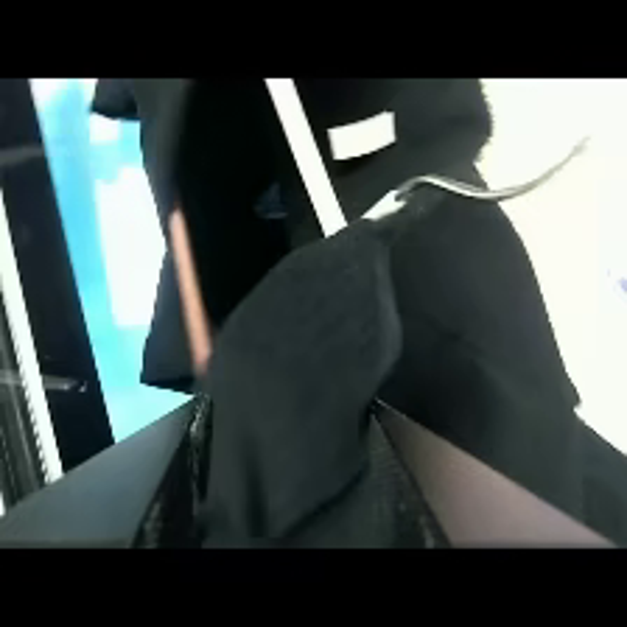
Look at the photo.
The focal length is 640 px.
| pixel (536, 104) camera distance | 18.6 inches |
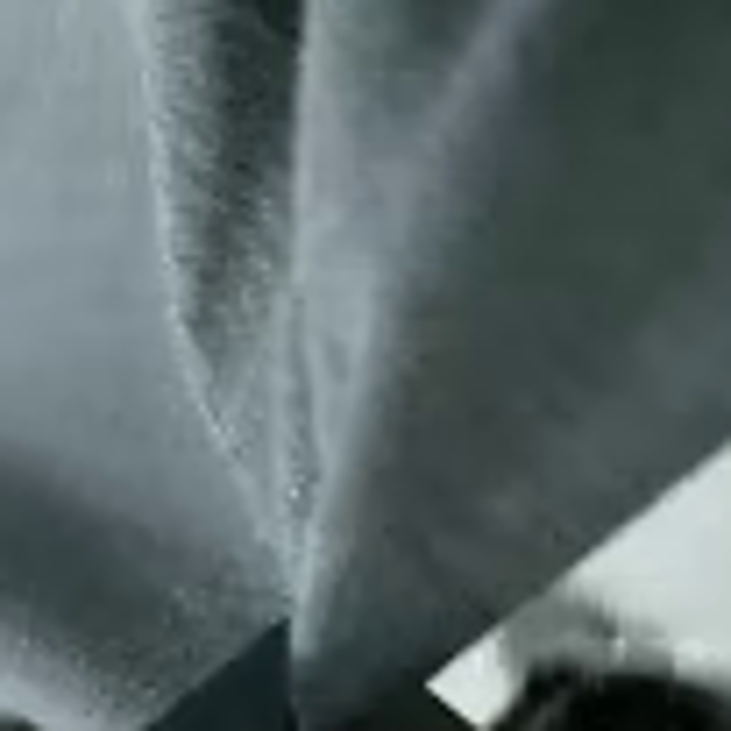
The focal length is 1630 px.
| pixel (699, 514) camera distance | 13.4 inches |
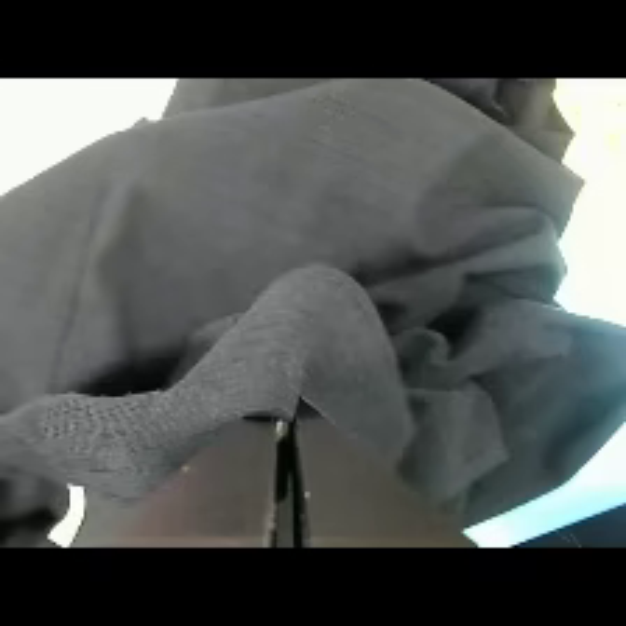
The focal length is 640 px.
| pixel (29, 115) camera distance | 16.0 inches |
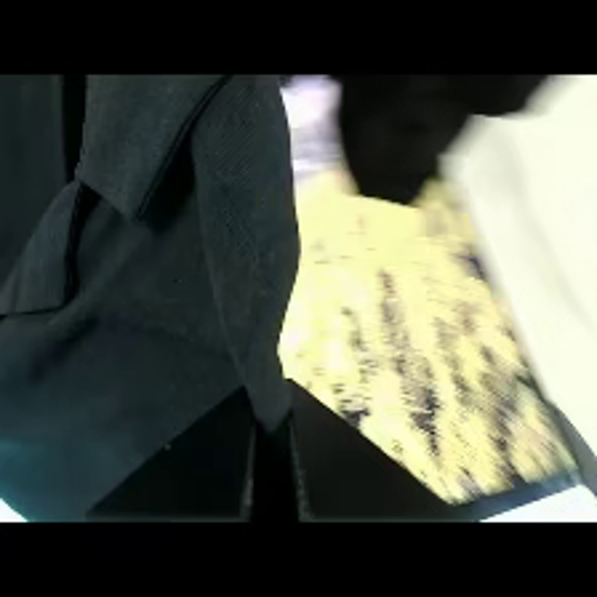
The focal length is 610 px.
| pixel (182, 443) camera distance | 4.8 inches |
